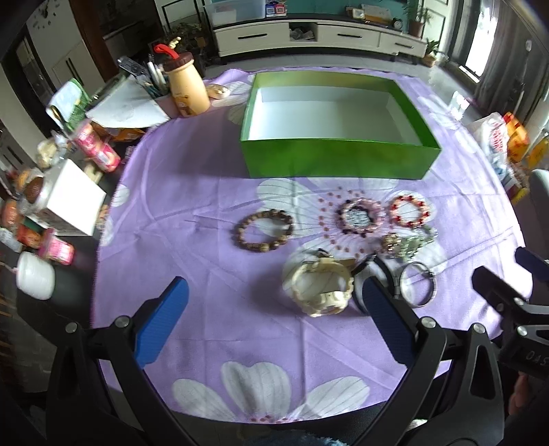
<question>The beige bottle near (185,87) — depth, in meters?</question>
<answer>0.333</answer>
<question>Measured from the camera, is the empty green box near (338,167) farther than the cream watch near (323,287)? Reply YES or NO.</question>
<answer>YES</answer>
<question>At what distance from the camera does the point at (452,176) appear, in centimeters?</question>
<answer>27.6</answer>
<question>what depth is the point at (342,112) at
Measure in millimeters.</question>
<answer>355</answer>
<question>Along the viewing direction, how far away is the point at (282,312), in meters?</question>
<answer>0.214</answer>
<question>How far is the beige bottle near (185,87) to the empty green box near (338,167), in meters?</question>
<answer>0.328</answer>
